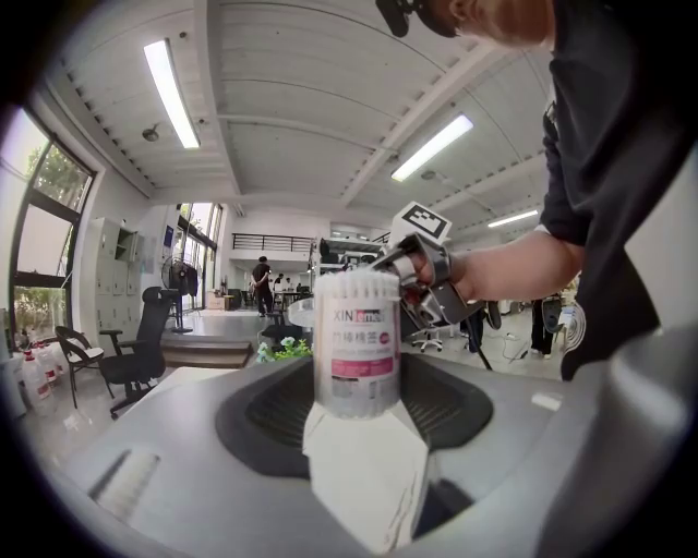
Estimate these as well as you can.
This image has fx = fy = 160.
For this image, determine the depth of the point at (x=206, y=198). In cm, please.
215.5 centimetres.
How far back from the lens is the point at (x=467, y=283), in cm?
The camera is 17.5 centimetres from the point at (x=467, y=283).
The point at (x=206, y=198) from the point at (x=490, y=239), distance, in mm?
Looks like 7492 millimetres.
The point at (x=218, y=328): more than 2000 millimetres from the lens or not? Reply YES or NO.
YES.
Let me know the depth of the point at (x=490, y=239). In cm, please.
Around 439.6 centimetres.
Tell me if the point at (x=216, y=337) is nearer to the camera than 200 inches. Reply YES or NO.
YES.
